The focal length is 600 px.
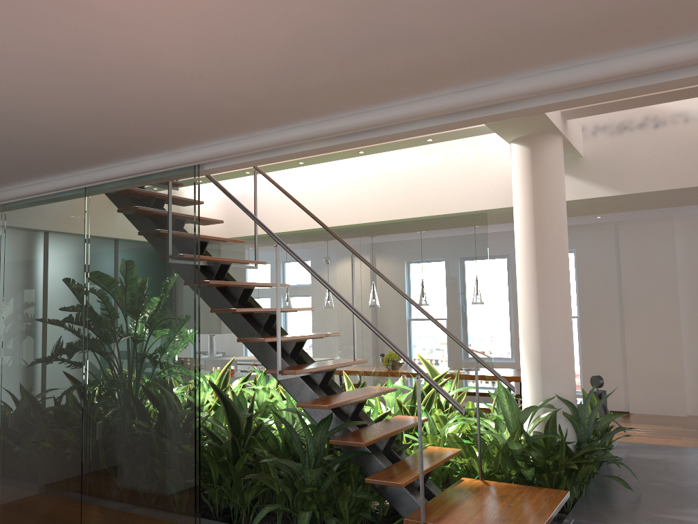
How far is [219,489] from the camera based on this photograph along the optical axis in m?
3.32

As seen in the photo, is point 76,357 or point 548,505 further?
point 76,357

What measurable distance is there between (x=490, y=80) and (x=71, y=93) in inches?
63.4

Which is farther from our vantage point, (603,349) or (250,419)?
(603,349)

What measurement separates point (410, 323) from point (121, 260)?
2598 millimetres

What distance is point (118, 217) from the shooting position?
11.6 feet

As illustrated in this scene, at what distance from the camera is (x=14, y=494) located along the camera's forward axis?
3.90 metres

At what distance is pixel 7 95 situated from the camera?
2.34 meters

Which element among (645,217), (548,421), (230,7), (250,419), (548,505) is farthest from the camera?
(645,217)

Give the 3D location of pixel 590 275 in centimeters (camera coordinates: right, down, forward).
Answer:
(353, 19, 884)

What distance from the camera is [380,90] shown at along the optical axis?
238 centimetres

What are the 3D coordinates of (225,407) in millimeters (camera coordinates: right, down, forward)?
(-751, 883, 3667)

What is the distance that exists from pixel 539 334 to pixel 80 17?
301cm

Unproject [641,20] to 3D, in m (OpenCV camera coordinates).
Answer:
(0.89, -0.74, 1.85)

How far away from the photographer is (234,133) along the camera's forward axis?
9.51 ft

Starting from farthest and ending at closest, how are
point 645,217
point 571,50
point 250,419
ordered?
point 645,217
point 250,419
point 571,50

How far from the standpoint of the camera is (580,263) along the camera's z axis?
892 cm

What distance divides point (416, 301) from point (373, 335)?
0.53m

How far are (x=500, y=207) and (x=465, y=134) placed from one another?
0.77 meters

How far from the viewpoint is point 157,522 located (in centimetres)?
323

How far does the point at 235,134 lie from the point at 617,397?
7.56m

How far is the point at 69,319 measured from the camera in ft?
12.2

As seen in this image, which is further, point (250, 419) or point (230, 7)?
point (250, 419)
